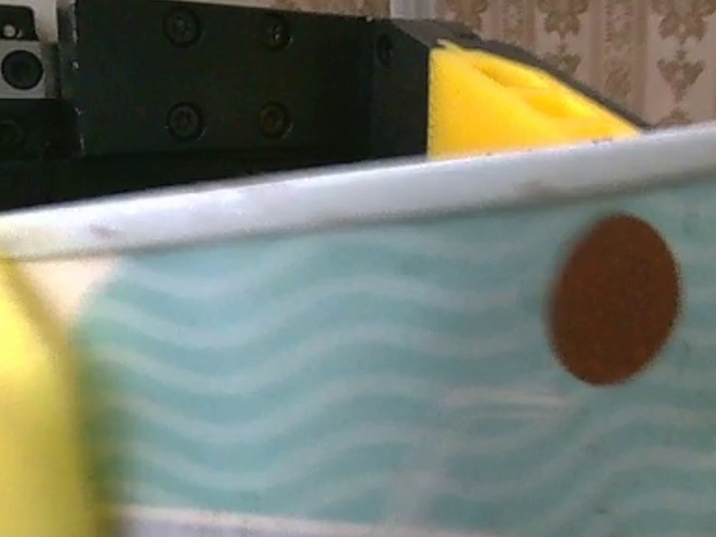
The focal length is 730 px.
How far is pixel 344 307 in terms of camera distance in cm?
5.0

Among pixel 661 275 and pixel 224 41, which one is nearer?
pixel 661 275

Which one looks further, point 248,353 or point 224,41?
point 224,41

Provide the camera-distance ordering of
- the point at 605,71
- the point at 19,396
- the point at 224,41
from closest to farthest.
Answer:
1. the point at 19,396
2. the point at 224,41
3. the point at 605,71

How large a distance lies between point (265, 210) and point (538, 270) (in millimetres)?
20

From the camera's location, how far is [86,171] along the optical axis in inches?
4.61

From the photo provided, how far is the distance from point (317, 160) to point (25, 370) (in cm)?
9.7

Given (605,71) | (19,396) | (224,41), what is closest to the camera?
(19,396)

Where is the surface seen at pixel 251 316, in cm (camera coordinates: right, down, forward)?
(-0.7, 0.3, 5.1)

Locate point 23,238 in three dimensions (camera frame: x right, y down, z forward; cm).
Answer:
(-2.3, -0.2, 5.2)

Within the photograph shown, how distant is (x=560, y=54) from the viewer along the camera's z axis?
78.0cm

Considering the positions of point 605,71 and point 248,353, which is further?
point 605,71

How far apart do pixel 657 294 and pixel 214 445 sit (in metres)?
0.035

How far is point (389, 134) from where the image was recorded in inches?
5.43

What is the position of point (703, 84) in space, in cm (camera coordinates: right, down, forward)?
(32.9, -17.5, 65.9)

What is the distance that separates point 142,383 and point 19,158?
0.252 ft

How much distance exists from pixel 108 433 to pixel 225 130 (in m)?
0.079

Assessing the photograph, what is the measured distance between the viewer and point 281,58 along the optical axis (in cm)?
12.8

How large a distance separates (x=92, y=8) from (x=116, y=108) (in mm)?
15

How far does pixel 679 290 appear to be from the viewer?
0.055 metres

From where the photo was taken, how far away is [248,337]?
51 millimetres

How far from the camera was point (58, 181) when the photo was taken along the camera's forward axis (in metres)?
0.115

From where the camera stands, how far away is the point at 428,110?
0.126 m
